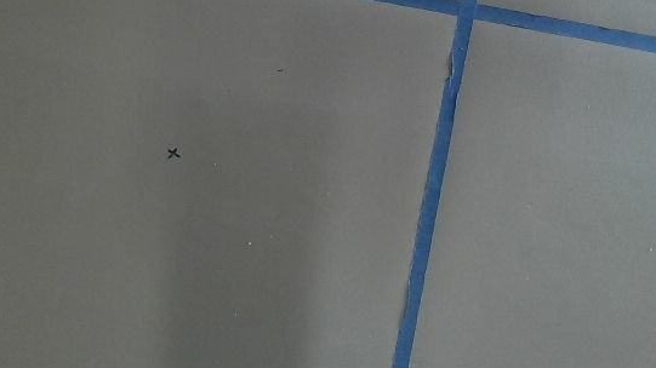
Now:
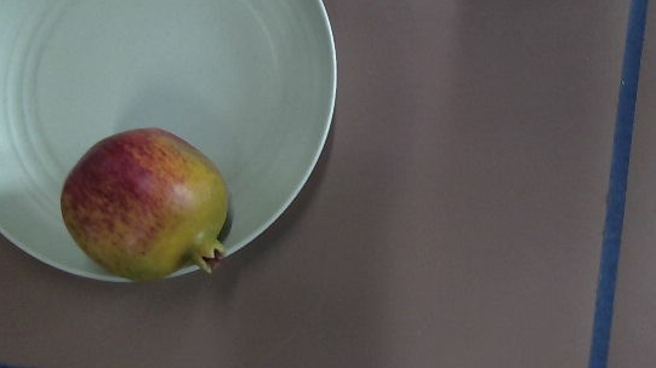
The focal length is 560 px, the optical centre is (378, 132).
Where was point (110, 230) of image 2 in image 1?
out of view
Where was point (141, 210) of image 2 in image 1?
out of view
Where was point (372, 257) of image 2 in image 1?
out of view
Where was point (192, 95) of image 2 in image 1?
out of view
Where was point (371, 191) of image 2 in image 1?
out of view
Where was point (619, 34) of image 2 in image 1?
out of view
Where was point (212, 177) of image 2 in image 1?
out of view
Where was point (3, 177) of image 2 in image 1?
out of view
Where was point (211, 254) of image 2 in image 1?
out of view
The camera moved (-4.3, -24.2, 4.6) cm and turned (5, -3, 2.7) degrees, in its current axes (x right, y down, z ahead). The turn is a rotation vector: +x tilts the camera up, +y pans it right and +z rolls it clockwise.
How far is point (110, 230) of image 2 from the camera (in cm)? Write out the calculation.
In image 1: out of view, so can't triangulate
Depth ≈ 26.0 cm
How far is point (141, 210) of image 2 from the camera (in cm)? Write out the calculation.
In image 1: out of view, so can't triangulate
Depth ≈ 26.0 cm
